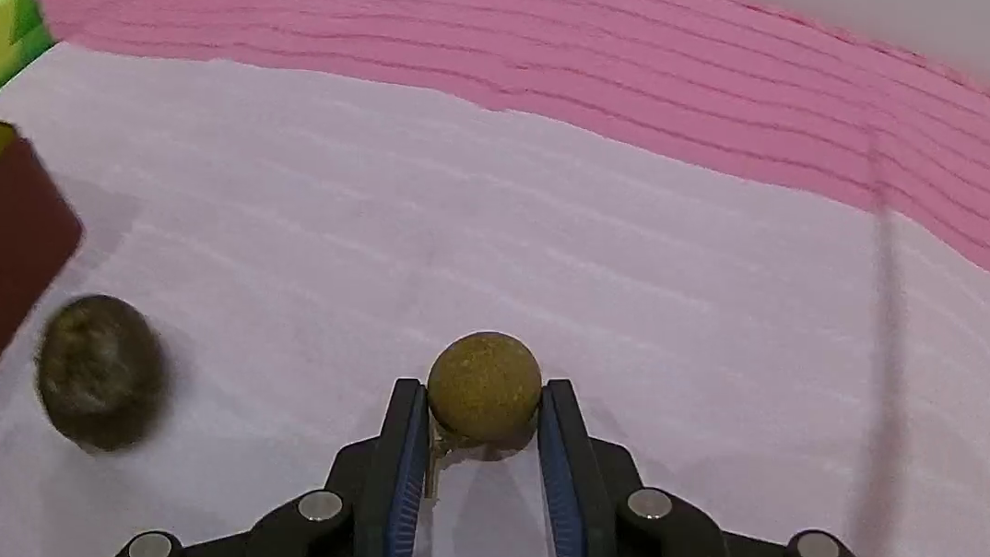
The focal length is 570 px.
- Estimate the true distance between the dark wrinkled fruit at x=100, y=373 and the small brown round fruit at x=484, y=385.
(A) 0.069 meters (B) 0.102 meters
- B
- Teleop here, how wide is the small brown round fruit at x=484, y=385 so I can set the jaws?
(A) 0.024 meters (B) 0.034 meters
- A
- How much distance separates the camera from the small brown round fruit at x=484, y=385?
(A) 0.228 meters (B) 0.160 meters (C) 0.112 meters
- C
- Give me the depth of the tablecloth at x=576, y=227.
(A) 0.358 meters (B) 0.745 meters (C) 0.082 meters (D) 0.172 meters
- D
